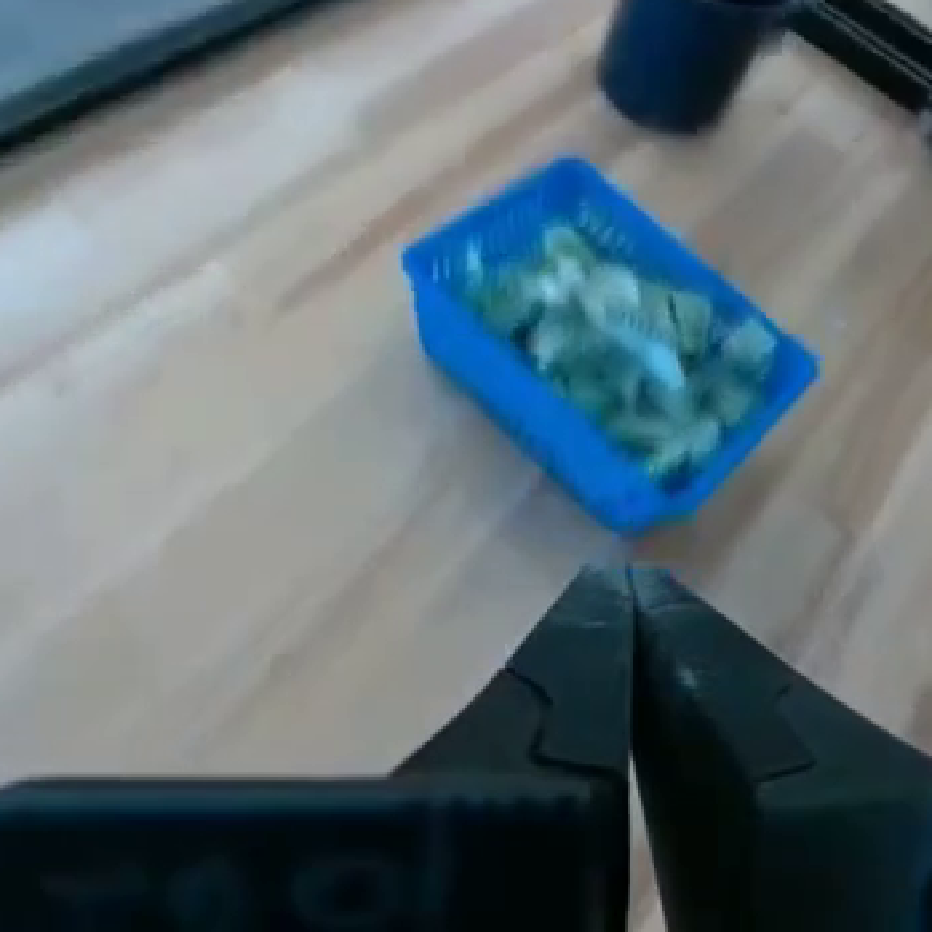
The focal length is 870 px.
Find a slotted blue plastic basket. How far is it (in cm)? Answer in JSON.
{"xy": [562, 196], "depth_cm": 39.8}
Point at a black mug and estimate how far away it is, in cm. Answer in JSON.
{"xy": [698, 20], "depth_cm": 45.6}
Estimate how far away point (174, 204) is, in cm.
39.1
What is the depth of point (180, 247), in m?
0.38
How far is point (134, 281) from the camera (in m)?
0.37
